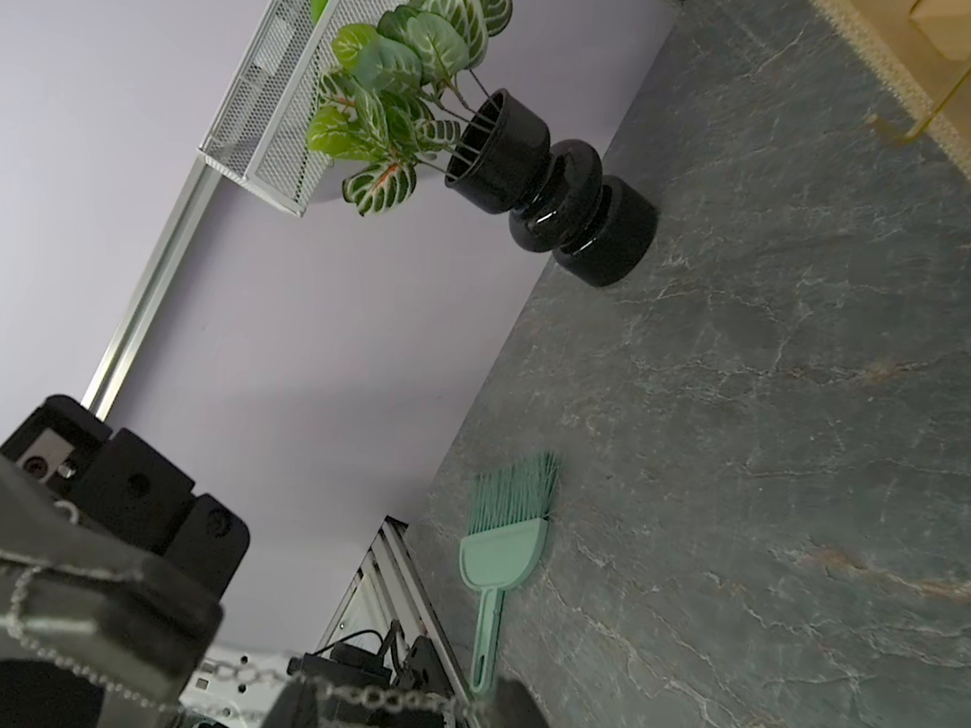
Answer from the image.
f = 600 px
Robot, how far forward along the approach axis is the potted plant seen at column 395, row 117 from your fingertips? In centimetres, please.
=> 43.2 cm more.
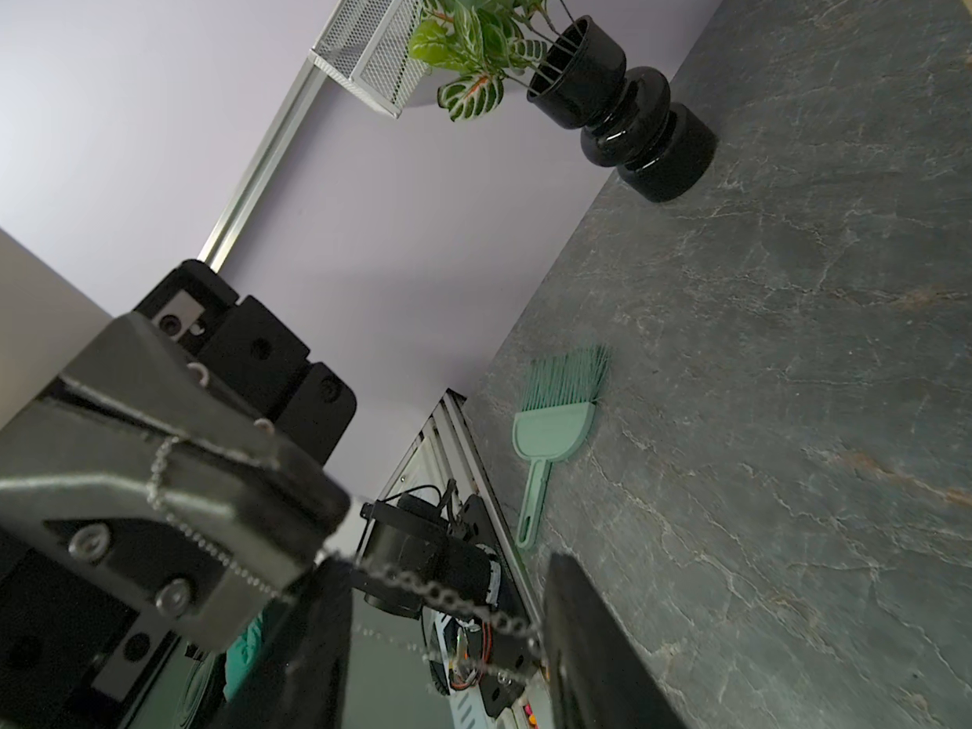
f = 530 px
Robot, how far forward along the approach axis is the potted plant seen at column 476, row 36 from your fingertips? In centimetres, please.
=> 44.2 cm more.
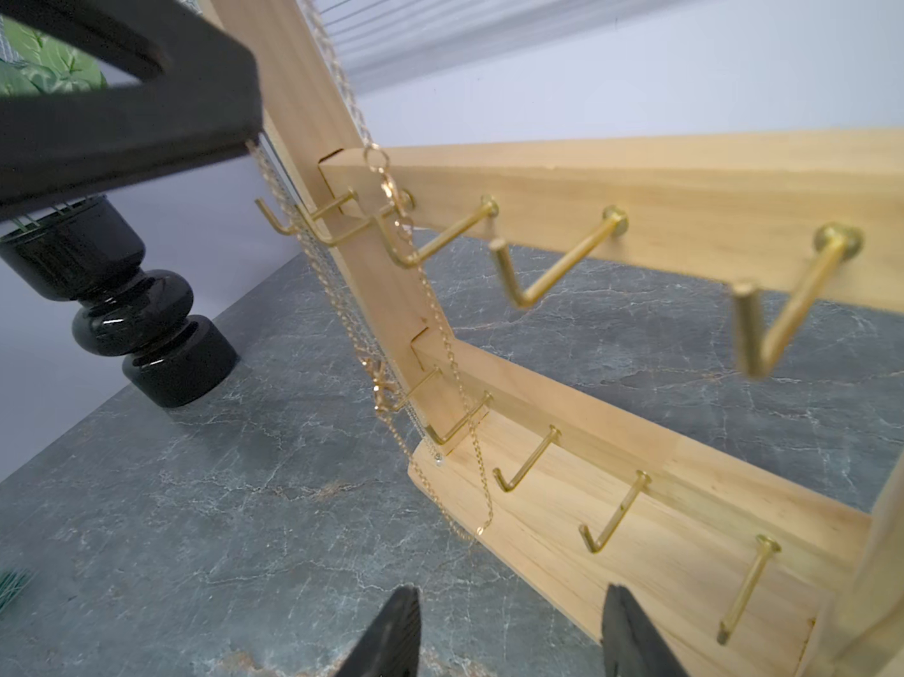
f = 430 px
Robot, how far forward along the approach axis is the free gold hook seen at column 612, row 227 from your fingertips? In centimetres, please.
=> 3.0 cm more.
